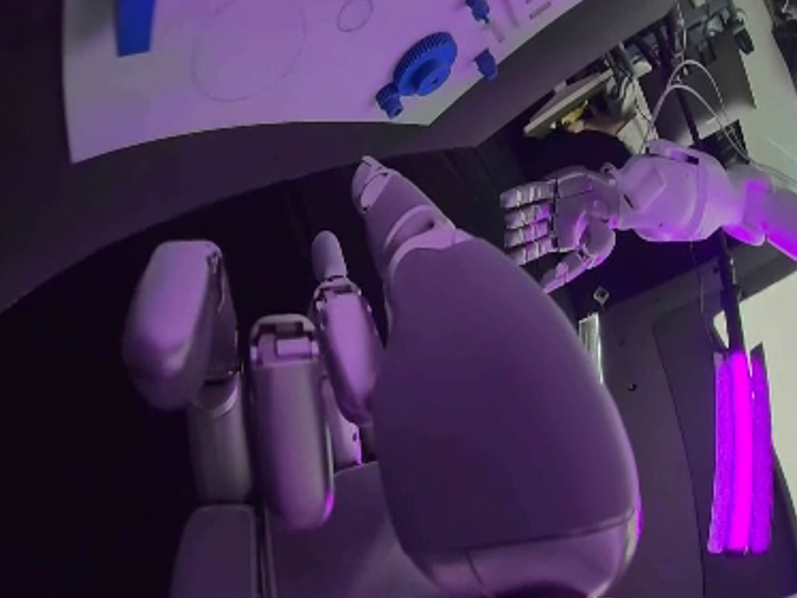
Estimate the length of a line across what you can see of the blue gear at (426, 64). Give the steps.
Physical size ≈ 5.8 cm
Edge pixels: (400, 92), (452, 39)
Size in the image = √((452 − 400)² + (92 − 39)²) = 74 px
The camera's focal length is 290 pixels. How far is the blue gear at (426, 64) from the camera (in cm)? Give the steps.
Distance = focal length × physical size ÷ size in the image = 290 × 5.8 ÷ 74 = 22.7 cm
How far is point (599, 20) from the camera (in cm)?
31.0
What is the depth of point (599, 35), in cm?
37.4
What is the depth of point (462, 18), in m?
0.192
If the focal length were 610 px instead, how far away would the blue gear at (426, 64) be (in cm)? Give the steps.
Distance = focal length × physical size ÷ size in the image = 610 × 5.8 ÷ 74 = 47.8 cm
